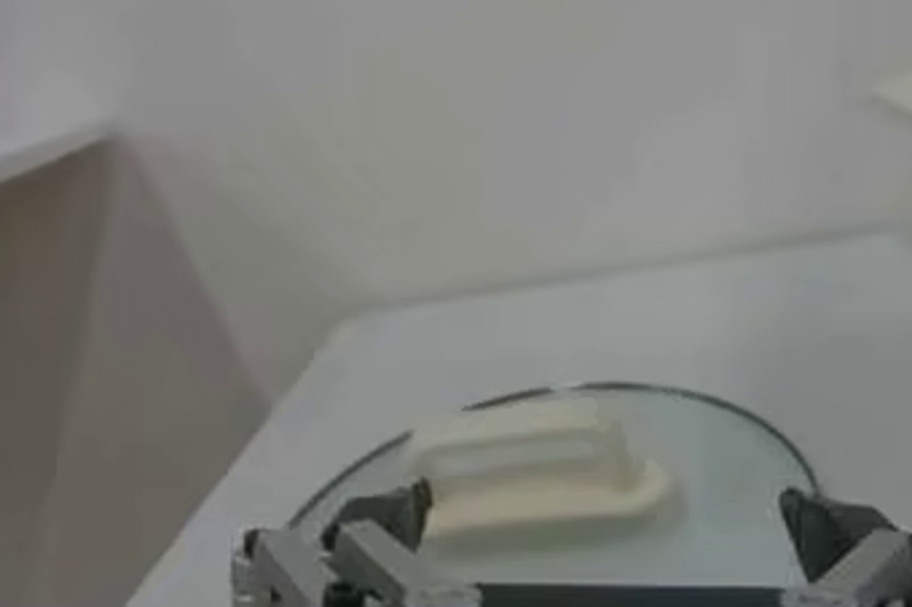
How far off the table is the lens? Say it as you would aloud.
Eleven inches.
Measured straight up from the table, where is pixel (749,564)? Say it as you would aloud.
Zero inches.
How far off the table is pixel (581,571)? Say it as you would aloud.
Zero inches.
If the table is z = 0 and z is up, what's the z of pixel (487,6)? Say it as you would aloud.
Nine inches.
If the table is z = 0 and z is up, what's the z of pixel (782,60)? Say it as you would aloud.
Six inches.
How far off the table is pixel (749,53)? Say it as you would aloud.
Six inches.
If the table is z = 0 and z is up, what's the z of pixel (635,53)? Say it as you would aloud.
Seven inches.
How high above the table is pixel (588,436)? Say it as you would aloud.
Two inches.
